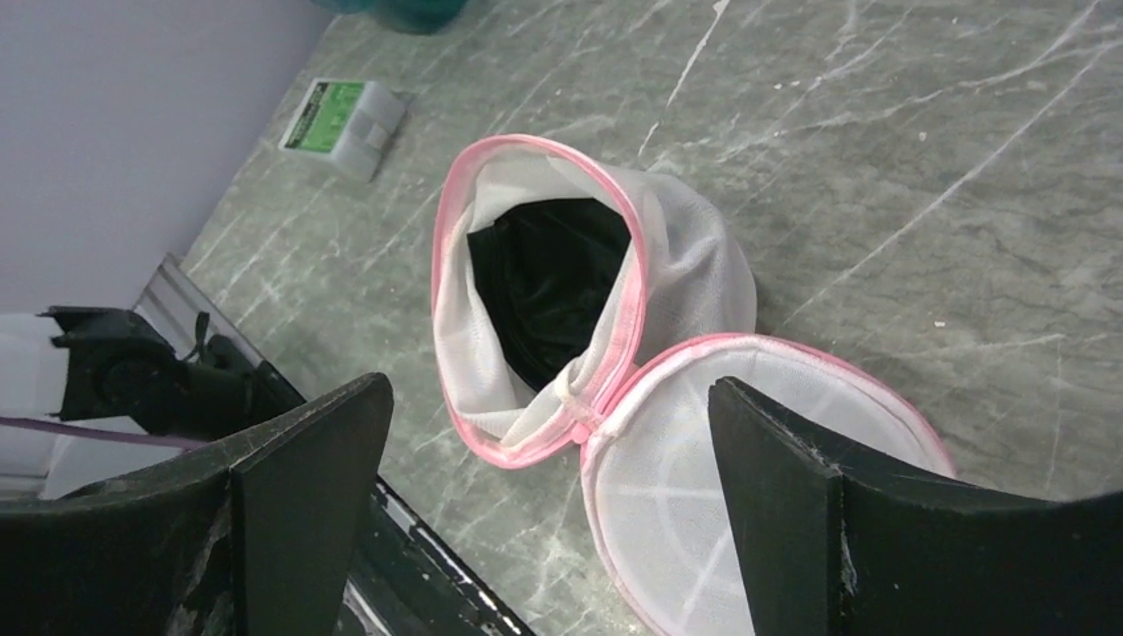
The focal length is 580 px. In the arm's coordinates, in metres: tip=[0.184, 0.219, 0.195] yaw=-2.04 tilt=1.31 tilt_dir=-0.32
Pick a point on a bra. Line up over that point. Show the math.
Bra: at (550, 285)
Spot straight below the gripper: (739, 473)
Gap right in the image ≈ -0.090 m
Gap up in the image ≈ 0.113 m
Image right, in the arm's axes = (cos(yaw), sin(yaw)) = (cos(-2.04), sin(-2.04)) = (-0.452, -0.892)
Image up, in the arm's axes = (-sin(yaw), cos(yaw)) = (0.892, -0.452)
Move = gap right × image right + gap up × image up = -0.090 × (-0.452, -0.892) + 0.113 × (0.892, -0.452) = (0.141, 0.029) m
New position = tip + move = (0.184, 0.219) + (0.141, 0.029) = (0.325, 0.248) m
Distance to move = √(0.141² + 0.029²) = 0.144 m
Lined up before moving (within 0.02 m)? 0.144 ≥ 0.02, so no
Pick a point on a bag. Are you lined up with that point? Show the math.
Bag: at (689, 265)
Spot straight below the gripper: (739, 473)
Gap right in the image ≈ 0.008 m (measured parallel to the ground, though from here the point appears left of the landing spot)
Gap up in the image ≈ 0.084 m
Image right, in the arm's axes = (cos(yaw), sin(yaw)) = (cos(-2.04), sin(-2.04)) = (-0.452, -0.892)
Image up, in the arm's axes = (-sin(yaw), cos(yaw)) = (0.892, -0.452)
Move = gap right × image right + gap up × image up = 0.008 × (-0.452, -0.892) + 0.084 × (0.892, -0.452) = (0.071, -0.045) m
New position = tip + move = (0.184, 0.219) + (0.071, -0.045) = (0.255, 0.174) m
Distance to move = √(0.071² + (-0.045)²) = 0.084 m
Lined up (within 0.02 m)? 0.084 ≥ 0.02, so no
